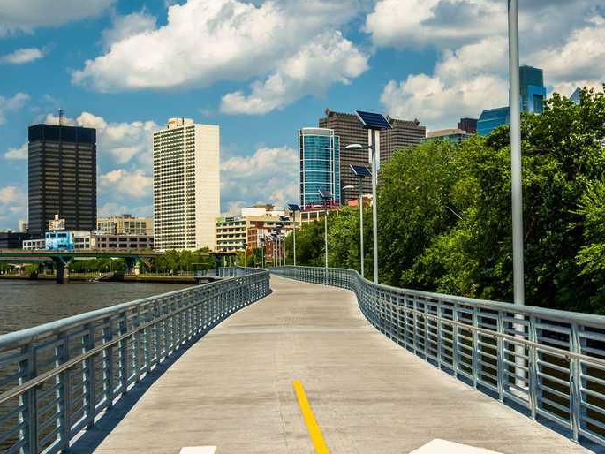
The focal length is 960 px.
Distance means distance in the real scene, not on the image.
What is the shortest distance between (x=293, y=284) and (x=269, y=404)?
2576 inches

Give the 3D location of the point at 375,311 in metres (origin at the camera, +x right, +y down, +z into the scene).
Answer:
(2.34, 2.68, 30.65)

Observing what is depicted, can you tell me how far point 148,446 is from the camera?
406 inches

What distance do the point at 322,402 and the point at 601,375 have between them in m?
14.6

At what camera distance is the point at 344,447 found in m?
9.89

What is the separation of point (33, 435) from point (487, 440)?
4653mm

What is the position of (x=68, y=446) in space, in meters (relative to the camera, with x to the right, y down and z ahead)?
(-2.41, 2.26, 10.14)

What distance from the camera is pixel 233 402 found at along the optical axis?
13474 millimetres

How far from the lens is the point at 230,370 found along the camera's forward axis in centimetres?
1773

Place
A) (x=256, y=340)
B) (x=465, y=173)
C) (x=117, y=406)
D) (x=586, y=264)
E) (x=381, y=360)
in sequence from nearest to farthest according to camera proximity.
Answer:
(x=117, y=406)
(x=381, y=360)
(x=256, y=340)
(x=586, y=264)
(x=465, y=173)

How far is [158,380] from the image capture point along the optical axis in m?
16.7

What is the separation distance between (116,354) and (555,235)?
23981mm

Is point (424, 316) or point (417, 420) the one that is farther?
point (424, 316)

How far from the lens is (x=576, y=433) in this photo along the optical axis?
33.4 ft

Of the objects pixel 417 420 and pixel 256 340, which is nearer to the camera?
pixel 417 420

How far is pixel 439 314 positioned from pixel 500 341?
4.28 meters

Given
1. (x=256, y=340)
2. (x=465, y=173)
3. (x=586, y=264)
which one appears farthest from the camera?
(x=465, y=173)

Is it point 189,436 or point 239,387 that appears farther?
point 239,387

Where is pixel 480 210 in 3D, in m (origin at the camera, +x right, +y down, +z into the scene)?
(9.20, -0.84, 49.46)

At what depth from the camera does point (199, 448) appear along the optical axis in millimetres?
10056

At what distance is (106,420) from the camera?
12220 mm

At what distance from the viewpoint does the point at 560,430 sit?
10895 millimetres

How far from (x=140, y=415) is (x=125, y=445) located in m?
2.21
